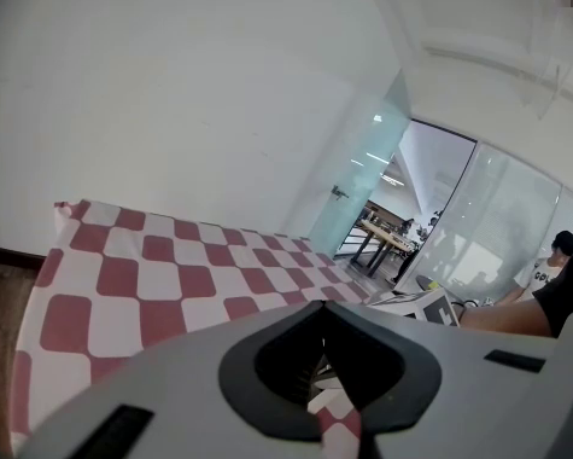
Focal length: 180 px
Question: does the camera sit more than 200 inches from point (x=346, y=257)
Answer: no

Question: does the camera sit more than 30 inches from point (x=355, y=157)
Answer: yes

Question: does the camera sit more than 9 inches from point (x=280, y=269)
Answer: yes

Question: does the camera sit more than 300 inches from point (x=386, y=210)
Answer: no

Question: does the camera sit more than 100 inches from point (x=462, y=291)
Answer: no

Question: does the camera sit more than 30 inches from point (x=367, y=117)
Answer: yes

